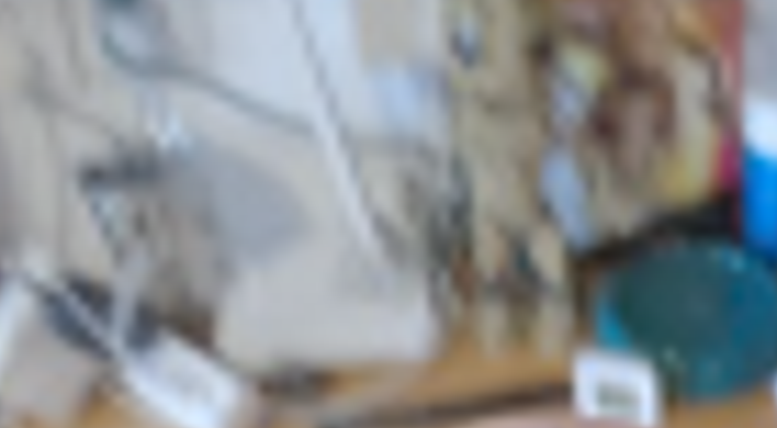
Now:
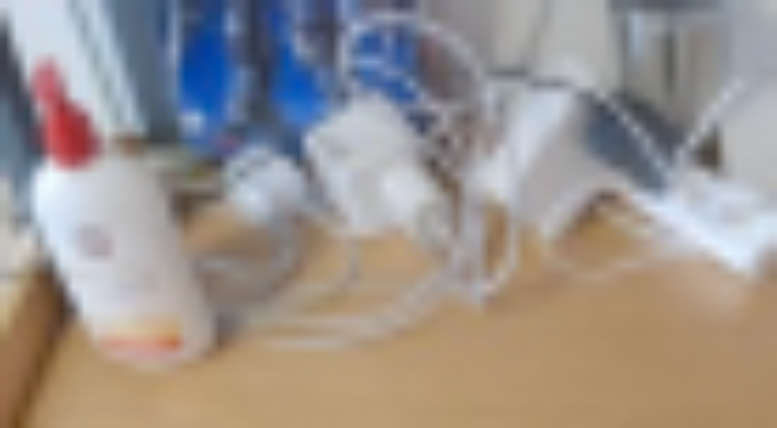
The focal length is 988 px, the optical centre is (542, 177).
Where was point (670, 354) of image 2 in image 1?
out of view
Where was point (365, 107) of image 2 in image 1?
out of view
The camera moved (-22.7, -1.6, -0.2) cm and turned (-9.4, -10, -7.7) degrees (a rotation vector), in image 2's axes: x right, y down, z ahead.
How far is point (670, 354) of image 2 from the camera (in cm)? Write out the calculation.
In image 1: out of view, so can't triangulate
Depth by eye ≈ 56.4 cm
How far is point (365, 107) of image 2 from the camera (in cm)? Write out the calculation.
In image 1: out of view, so can't triangulate
Depth by eye ≈ 66.4 cm
